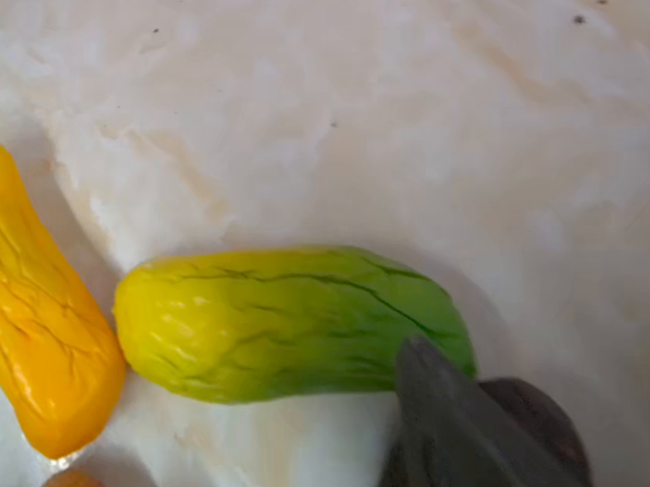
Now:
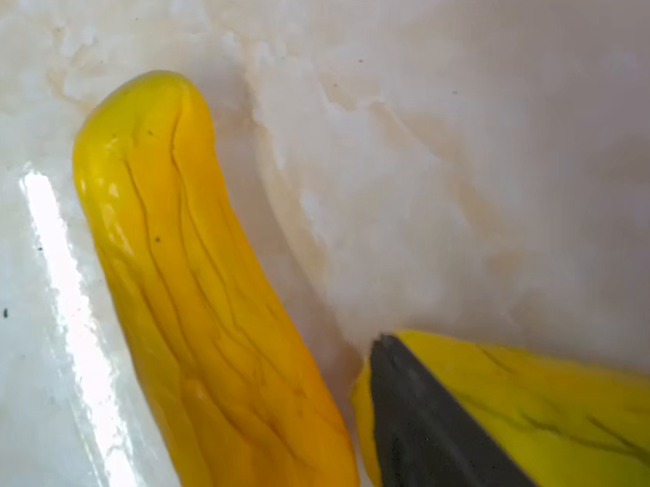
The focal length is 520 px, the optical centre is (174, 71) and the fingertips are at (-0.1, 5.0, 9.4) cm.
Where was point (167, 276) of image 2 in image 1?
out of view
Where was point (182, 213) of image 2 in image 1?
out of view
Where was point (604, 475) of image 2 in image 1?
[212, 289]
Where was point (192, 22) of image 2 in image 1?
[12, 108]
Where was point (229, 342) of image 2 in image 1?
[17, 286]
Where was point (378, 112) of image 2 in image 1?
[132, 136]
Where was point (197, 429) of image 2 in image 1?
out of view
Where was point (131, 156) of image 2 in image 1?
out of view
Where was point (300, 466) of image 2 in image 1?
[65, 347]
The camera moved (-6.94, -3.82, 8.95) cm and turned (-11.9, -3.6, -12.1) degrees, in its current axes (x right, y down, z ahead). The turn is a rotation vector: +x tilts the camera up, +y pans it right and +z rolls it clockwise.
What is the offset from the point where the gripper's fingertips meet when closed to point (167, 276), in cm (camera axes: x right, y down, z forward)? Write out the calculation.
Same point in image 1: out of view, so can't triangulate
Estimated depth ≈ 12.5 cm
Right of the camera ≈ -0.2 cm
Down from the camera ≈ 4.6 cm
From the fingertips = (right, down, depth) - fingertips = (-0.2, 4.6, 12.5) - (-0.1, 5.0, 9.4) = (-0.1, -0.4, 3.1) cm
Between the fingers? no
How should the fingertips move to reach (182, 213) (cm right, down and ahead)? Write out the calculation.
Same point in image 1: out of view, so can't triangulate
Estimated depth ≈ 13.0 cm
Right of the camera ≈ 0.2 cm
Down from the camera ≈ 3.3 cm
From the fingertips = (right, down, depth) - fingertips = (0.2, 3.3, 13.0) - (-0.1, 5.0, 9.4) = (0.3, -1.7, 3.6) cm
Between the fingers? no
